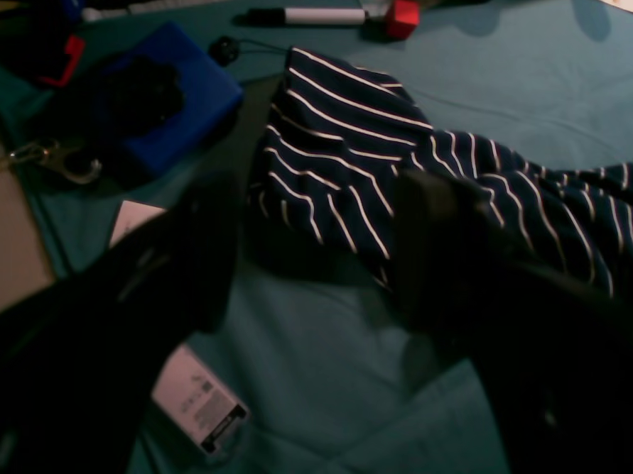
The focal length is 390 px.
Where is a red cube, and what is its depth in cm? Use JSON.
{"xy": [403, 18], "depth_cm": 44.5}
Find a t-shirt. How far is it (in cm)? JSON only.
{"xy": [347, 155], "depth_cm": 38.3}
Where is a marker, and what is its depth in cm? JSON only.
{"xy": [318, 15], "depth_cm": 43.2}
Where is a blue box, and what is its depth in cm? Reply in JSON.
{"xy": [206, 92], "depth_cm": 35.4}
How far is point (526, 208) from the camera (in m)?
0.402
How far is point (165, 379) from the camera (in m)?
0.330
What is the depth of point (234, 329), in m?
0.364
